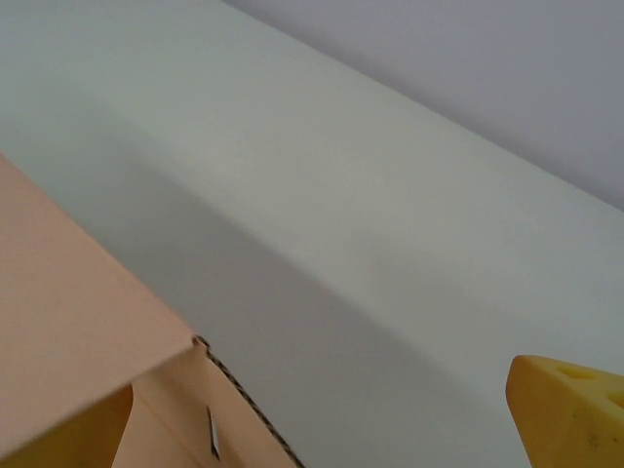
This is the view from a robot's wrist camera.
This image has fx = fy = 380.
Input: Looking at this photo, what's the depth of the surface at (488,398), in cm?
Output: 24.5 centimeters
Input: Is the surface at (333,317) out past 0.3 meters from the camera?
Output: no
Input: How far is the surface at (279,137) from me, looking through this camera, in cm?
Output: 36.5 centimeters
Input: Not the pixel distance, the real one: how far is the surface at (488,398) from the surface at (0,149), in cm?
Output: 39.6 centimeters
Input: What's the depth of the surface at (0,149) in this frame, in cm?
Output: 29.0 centimeters
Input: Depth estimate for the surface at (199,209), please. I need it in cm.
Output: 29.3 centimeters
